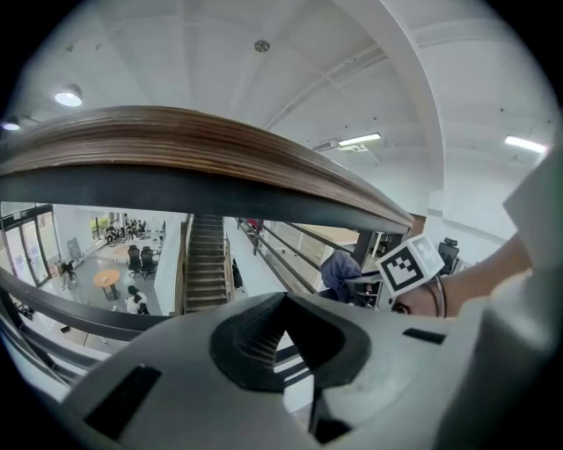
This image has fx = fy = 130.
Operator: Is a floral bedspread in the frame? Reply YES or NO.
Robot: NO
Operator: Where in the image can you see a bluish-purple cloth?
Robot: (339,269)
